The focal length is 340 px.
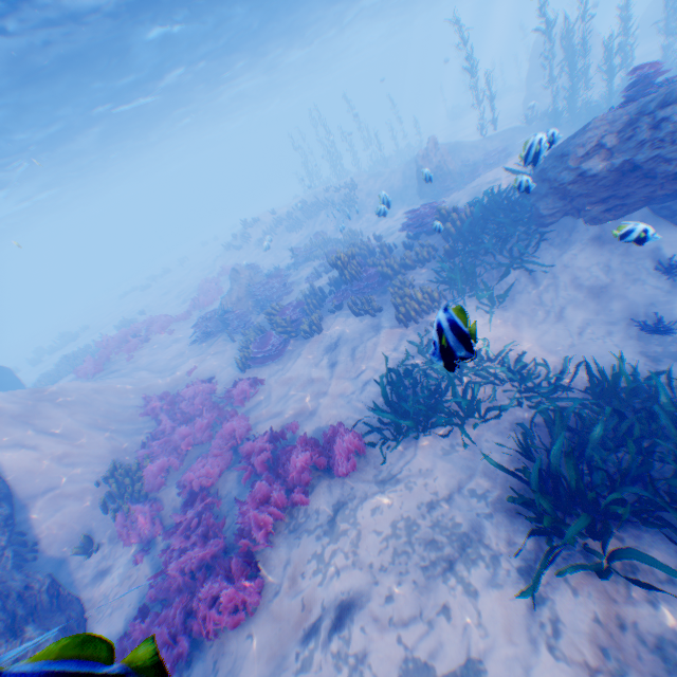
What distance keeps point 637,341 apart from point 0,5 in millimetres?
19805

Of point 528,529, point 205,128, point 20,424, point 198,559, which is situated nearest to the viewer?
point 528,529

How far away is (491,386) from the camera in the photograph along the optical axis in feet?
23.5

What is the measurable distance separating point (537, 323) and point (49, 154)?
1346 inches

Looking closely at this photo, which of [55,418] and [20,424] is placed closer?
[20,424]

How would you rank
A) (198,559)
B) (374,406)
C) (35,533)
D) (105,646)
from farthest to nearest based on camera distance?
1. (35,533)
2. (374,406)
3. (198,559)
4. (105,646)

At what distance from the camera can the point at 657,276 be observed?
756cm

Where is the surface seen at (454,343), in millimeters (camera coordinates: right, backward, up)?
(791, -2311, -32)

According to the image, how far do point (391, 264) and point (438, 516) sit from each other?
8685 millimetres

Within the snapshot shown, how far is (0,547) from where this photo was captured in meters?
6.95

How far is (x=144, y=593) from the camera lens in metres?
6.83

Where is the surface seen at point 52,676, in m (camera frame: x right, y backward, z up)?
(-0.74, -0.87, -0.87)

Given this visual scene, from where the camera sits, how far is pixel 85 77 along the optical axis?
675 inches

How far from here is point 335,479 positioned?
6.76m

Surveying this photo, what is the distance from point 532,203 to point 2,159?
30513 millimetres

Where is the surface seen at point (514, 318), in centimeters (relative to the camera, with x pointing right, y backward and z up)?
(446, -856, 50)

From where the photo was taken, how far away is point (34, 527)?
826cm

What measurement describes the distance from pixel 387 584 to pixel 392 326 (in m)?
7.01

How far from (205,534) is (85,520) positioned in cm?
432

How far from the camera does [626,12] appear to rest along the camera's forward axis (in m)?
16.1

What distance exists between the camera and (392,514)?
5539mm

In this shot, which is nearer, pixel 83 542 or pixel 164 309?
pixel 83 542

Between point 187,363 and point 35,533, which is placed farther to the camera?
point 187,363
